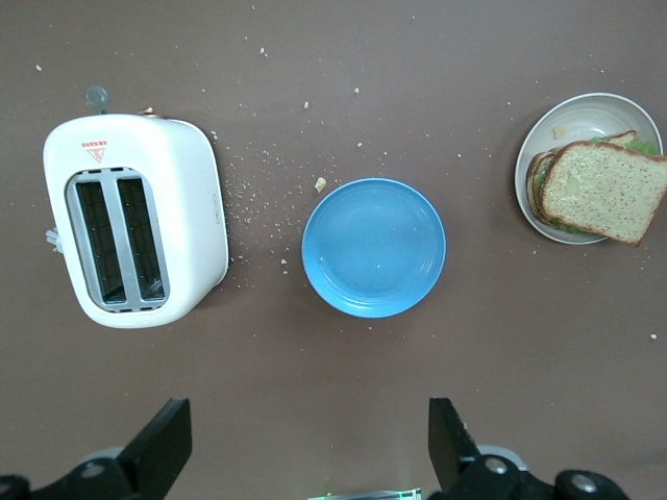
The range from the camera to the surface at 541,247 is 23 in.
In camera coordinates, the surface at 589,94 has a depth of 20 in.
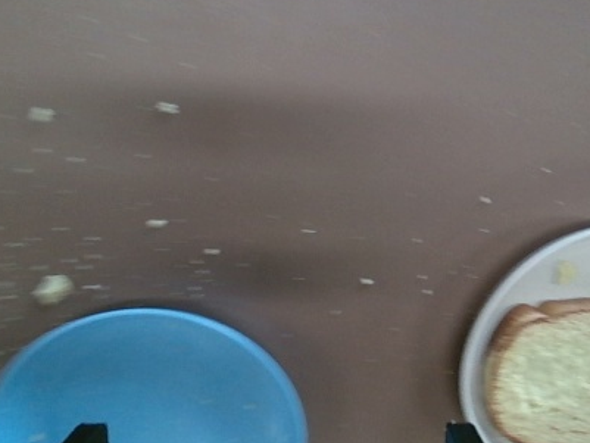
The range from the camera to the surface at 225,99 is 13 in.
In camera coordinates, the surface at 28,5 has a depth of 12 in.
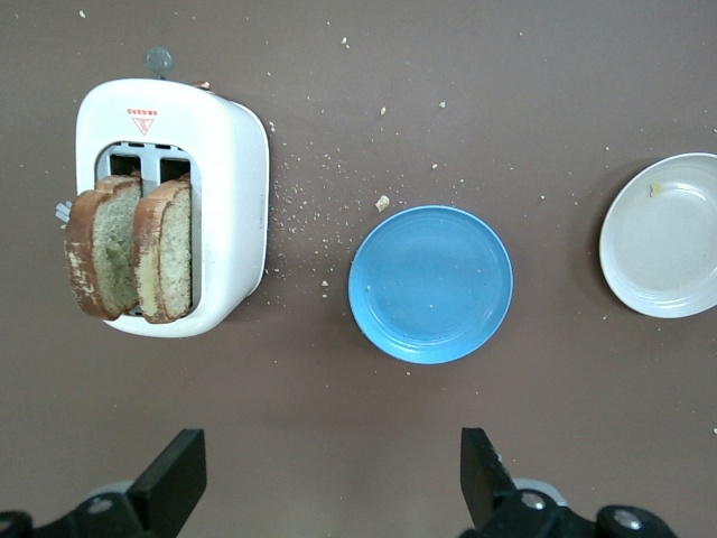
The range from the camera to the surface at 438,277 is 21 in.
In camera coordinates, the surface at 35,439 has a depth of 24 in.
